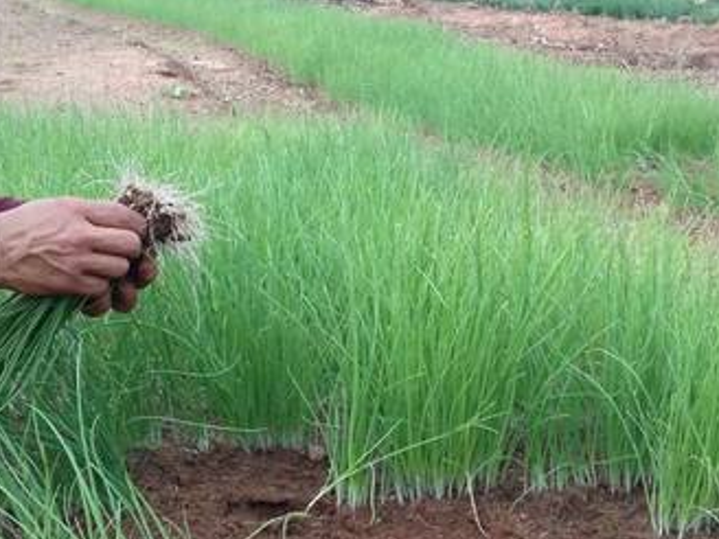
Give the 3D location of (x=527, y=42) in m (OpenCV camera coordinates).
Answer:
(1.25, -1.69, 9.13)

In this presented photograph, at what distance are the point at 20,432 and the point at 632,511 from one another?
0.82 metres

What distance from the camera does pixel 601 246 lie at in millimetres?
1956

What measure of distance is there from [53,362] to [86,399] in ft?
0.22

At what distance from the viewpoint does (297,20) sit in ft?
25.7

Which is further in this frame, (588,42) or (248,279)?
(588,42)

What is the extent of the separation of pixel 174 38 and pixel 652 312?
785cm

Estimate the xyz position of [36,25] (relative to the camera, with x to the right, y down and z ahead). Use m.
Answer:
(-2.62, -1.98, 10.06)

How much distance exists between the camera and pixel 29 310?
1.55m

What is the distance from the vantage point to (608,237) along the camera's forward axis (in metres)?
2.06

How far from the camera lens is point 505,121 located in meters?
4.18

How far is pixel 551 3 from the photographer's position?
1078 cm

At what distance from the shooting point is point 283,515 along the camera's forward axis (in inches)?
62.7

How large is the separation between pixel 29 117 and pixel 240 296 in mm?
2320

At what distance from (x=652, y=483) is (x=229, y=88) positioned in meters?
5.14

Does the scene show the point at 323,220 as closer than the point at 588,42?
Yes

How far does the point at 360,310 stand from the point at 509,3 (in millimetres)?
9787

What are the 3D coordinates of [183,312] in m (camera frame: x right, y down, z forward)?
(-0.26, 0.06, 1.82)

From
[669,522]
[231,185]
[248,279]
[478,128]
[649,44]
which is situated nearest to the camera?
[669,522]

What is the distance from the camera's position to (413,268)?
178cm

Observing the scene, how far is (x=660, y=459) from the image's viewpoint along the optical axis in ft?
5.13

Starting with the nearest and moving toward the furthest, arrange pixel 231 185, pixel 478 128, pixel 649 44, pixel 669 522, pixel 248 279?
pixel 669 522, pixel 248 279, pixel 231 185, pixel 478 128, pixel 649 44
